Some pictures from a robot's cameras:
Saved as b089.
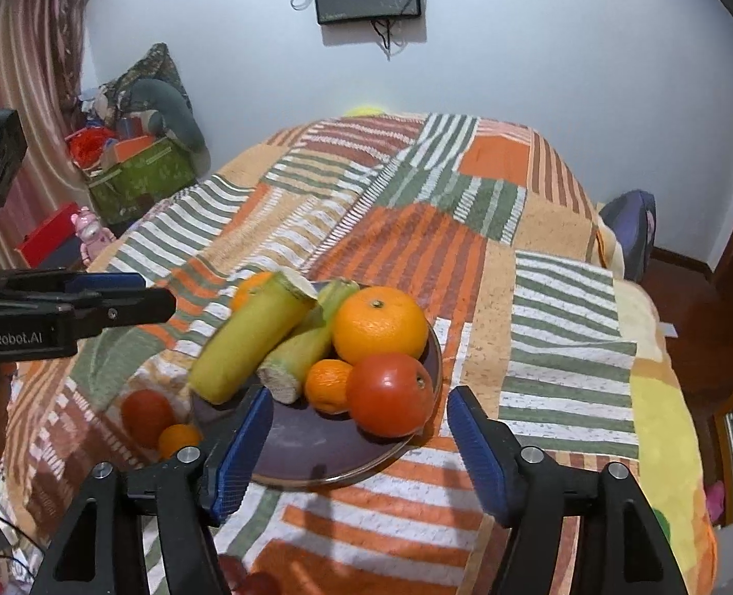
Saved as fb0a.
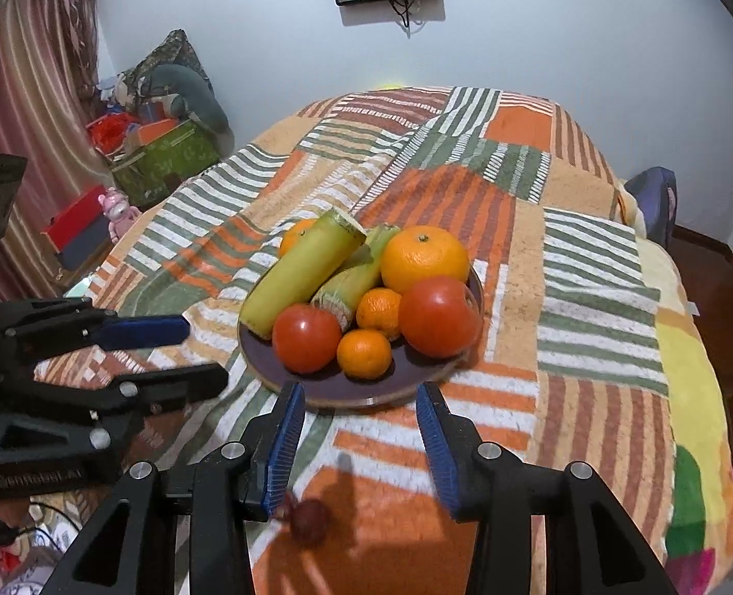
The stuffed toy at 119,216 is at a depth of 0.744m.
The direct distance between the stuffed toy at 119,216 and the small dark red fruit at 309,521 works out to 1.031m.
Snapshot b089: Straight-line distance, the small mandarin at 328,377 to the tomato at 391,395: 0.049m.
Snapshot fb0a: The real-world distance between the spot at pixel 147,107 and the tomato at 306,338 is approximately 1.653m.
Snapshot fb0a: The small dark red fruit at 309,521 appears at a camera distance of 0.124m.
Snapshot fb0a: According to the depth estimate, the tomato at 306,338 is 0.191m from the camera.
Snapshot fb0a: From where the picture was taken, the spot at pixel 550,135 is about 0.447m away.
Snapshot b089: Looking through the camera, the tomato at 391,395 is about 0.158m away.
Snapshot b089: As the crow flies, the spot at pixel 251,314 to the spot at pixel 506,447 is 0.176m.
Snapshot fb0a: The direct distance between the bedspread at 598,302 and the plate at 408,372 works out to 0.173m.
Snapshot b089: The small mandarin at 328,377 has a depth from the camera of 0.192m.
